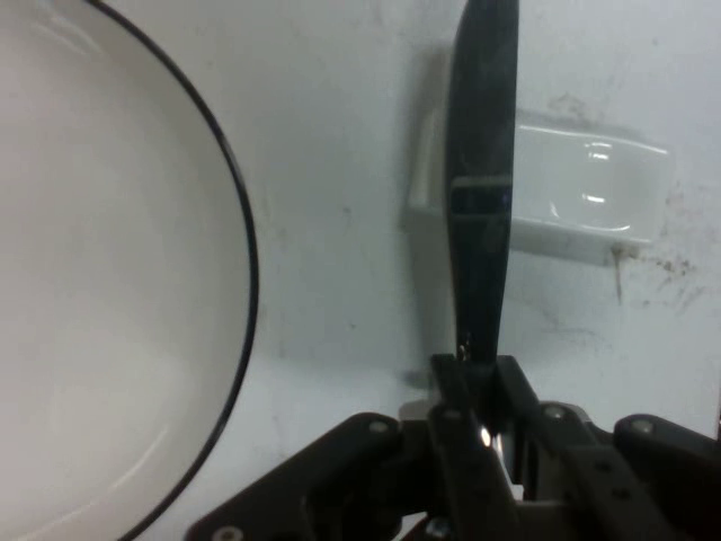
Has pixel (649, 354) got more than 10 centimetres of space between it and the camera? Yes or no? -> yes
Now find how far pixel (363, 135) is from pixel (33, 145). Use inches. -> That's roughly 4.2 inches.
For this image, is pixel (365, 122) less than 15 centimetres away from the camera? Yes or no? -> no
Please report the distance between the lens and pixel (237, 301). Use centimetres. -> Pixel (237, 301) sits about 22.4 centimetres away.
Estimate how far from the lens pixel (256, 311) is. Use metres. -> Its depth is about 0.225 metres.
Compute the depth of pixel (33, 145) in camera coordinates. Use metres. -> It's 0.222 metres away.
